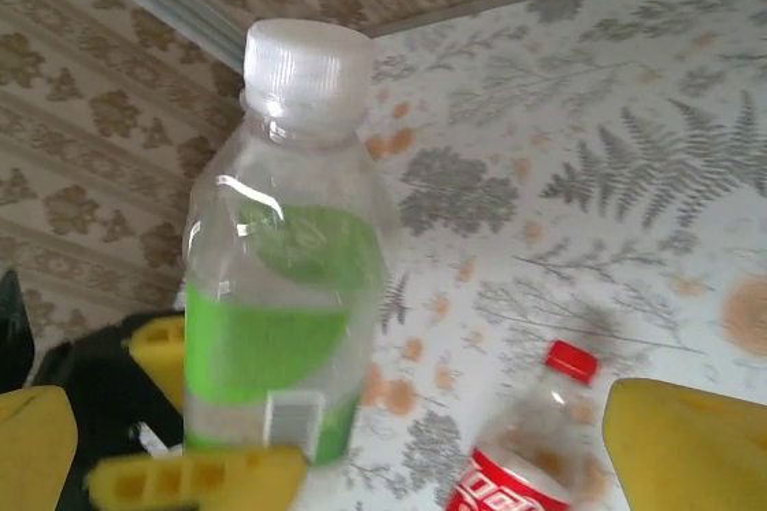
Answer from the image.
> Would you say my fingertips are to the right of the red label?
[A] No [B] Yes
[A]
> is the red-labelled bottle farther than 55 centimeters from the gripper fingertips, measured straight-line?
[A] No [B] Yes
[A]
